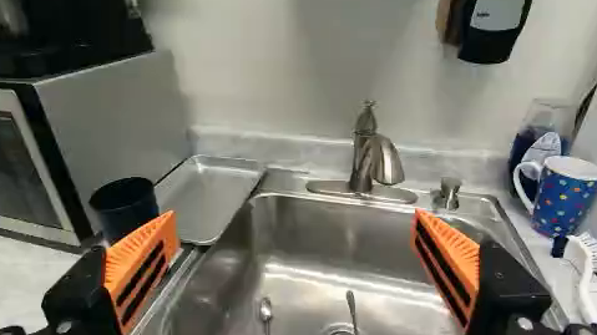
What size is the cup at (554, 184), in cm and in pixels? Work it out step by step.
Physical size ≈ 14.8 cm
Edges: (533, 226), (568, 157)
Apparent size = sqrt((568 - 533)^2 + (226 - 157)^2) = 77 px
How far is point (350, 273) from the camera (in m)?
0.718
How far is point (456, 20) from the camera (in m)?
0.565
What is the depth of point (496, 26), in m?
0.518
